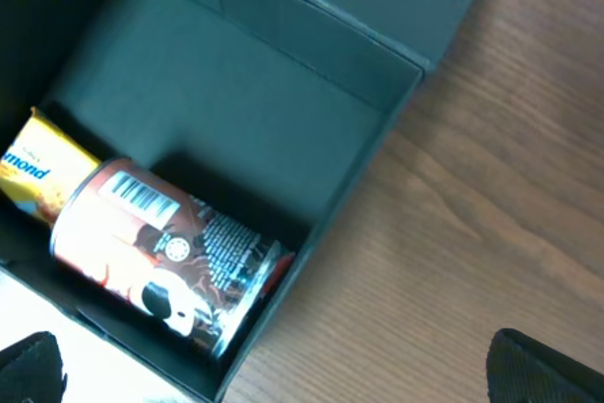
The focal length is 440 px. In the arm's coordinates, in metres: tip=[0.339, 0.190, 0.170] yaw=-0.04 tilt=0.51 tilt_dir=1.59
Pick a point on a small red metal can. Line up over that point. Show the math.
Small red metal can: at (171, 255)
Going straight down, the gripper lands at: (276, 301)
Gap right in the picture ≈ -0.050 m
Gap up in the picture ≈ 0.019 m
Picture right, in the arm's axes = (cos(yaw), sin(yaw)) = (cos(-0.04), sin(-0.04)) = (0.999, -0.040)
Picture up, in the arm's axes = (-sin(yaw), cos(yaw)) = (0.040, 0.999)
Move = gap right · picture right + gap up · picture up = -0.050 · (0.999, -0.040) + 0.019 · (0.040, 0.999) = (-0.049, 0.021) m
New position = tip + move = (0.339, 0.190) + (-0.049, 0.021) = (0.290, 0.211) m
Distance to move = √((-0.049)² + 0.021²) = 0.053 m
Already lined up (within 0.02 m)? 0.053 ≥ 0.02, so no
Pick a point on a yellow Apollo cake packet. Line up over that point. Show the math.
Yellow Apollo cake packet: at (45, 166)
Going straight down, the gripper lands at: (276, 301)
Gap right in the picture ≈ -0.134 m
Gap up in the picture ≈ 0.068 m
Picture right, in the arm's axes = (cos(yaw), sin(yaw)) = (cos(-0.04), sin(-0.04)) = (0.999, -0.040)
Picture up, in the arm's axes = (-sin(yaw), cos(yaw)) = (0.040, 0.999)
Move = gap right · picture right + gap up · picture up = -0.134 · (0.999, -0.040) + 0.068 · (0.040, 0.999) = (-0.131, 0.073) m
New position = tip + move = (0.339, 0.190) + (-0.131, 0.073) = (0.208, 0.263) m
Distance to move = √((-0.131)² + 0.073²) = 0.150 m
Already lined up (within 0.02 m)? 0.150 ≥ 0.02, so no
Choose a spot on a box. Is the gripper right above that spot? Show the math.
Box: at (232, 71)
Going straight down, the gripper lands at: (276, 301)
Gap right in the picture ≈ -0.029 m
Gap up in the picture ≈ 0.133 m
Picture right, in the arm's axes = (cos(yaw), sin(yaw)) = (cos(-0.04), sin(-0.04)) = (0.999, -0.040)
Picture up, in the arm's axes = (-sin(yaw), cos(yaw)) = (0.040, 0.999)
Move = gap right · picture right + gap up · picture up = -0.029 · (0.999, -0.040) + 0.133 · (0.040, 0.999) = (-0.024, 0.134) m
New position = tip + move = (0.339, 0.190) + (-0.024, 0.134) = (0.315, 0.324) m
Distance to move = √((-0.024)² + 0.134²) = 0.136 m
Lined up (within 0.02 m)? 0.136 ≥ 0.02, so no
